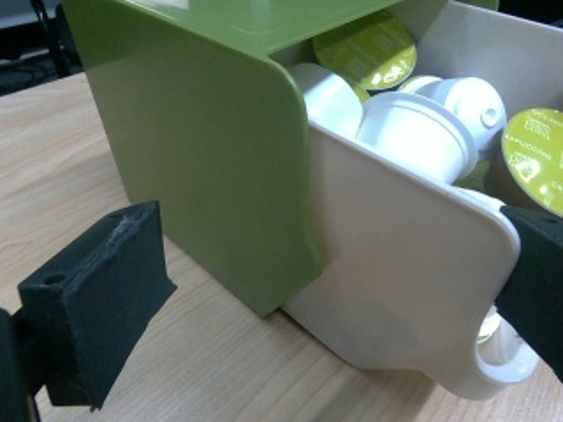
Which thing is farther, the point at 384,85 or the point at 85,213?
the point at 85,213

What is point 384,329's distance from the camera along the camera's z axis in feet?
0.38

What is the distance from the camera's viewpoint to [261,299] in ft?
0.57

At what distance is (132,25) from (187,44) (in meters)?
0.03

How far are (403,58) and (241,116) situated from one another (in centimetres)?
11.6

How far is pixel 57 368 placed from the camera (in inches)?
2.49

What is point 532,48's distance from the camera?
0.17 meters

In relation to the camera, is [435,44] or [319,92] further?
[435,44]

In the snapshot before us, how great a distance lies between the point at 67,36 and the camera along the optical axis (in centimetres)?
91.2

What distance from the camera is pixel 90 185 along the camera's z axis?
25.7 centimetres

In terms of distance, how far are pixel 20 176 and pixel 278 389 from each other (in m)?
0.23

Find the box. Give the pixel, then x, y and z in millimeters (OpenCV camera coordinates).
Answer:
(199, 132), at (-29, -28, 137)

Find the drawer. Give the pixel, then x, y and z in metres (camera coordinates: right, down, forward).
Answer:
(393,264), at (0.028, 0.014, 0.095)

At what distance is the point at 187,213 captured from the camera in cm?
18.2

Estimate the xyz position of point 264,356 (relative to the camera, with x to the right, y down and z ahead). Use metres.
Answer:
(-0.008, 0.066, 0.174)

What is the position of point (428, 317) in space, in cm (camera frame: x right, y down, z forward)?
(3.8, 2.7, 9.7)

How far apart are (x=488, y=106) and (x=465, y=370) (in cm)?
11.4

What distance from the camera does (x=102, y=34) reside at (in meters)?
0.15

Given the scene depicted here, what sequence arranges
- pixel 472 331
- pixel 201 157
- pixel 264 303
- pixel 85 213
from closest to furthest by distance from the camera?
pixel 472 331 → pixel 201 157 → pixel 264 303 → pixel 85 213
